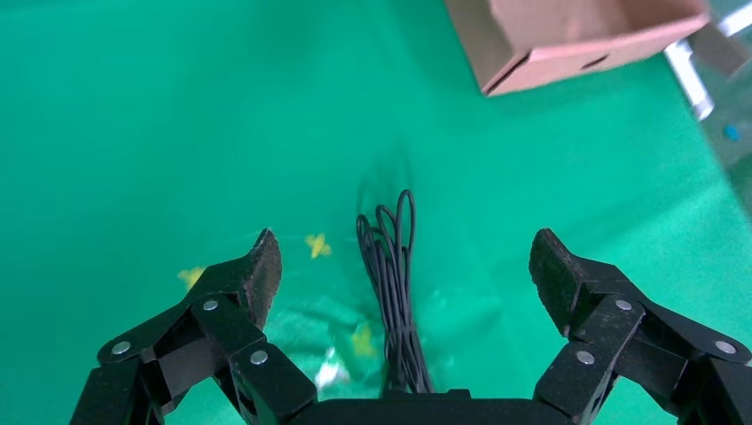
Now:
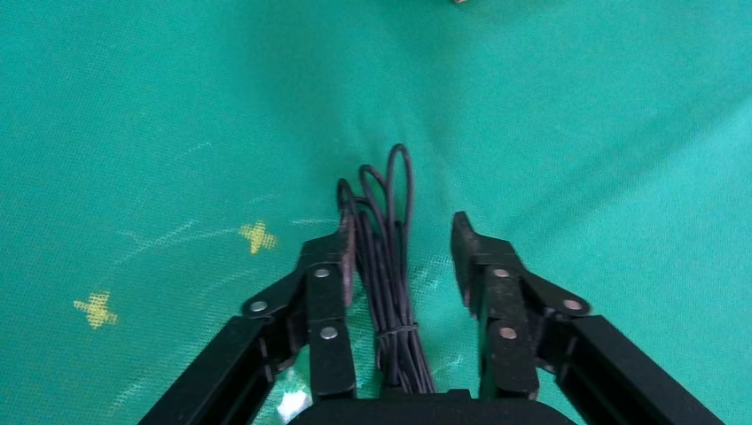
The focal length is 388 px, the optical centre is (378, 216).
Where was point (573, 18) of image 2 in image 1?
[567, 119]
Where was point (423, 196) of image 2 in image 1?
[443, 234]
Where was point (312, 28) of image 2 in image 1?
[379, 96]
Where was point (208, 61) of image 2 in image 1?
[301, 108]
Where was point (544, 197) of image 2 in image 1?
[530, 250]
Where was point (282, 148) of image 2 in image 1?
[345, 181]
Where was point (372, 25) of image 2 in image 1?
[422, 100]
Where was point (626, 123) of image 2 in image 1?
[596, 204]
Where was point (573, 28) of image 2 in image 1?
[566, 127]
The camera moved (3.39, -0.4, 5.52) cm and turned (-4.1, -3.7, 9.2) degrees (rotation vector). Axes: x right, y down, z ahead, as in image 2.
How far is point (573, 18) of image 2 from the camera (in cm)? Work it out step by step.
In image 1: (567, 119)
Lens distortion: small
Corrected for the turn = (567, 119) rotated by (4.1, 3.7, -9.2) degrees = (582, 52)
Disparity in y = 52 - 18 = 34 px
Pixels from centre = 52 - 216 = -164 px
Depth = (focal length · move down - pixels from centre · move ahead) / disparity = (388 · (-0.4) - (-164) · 5.52) / 34 = (-155.2 - (-905.28)) / 34 = 750.08 / 34 = 22.1 cm
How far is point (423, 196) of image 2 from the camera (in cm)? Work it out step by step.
In image 1: (443, 234)
Lens distortion: small
Corrected for the turn = (443, 234) rotated by (4.1, 3.7, -9.2) degrees = (469, 194)
Disparity in x = 469 - 423 = 46 px
Pixels from centre = 469 - 378 = 91 px
Depth = (focal length · move right - pixels from centre · move ahead) / disparity = (388 · 3.39 - 91 · 5.52) / 46 = (1315.32 - 502.32) / 46 = 813 / 46 = 17.7 cm
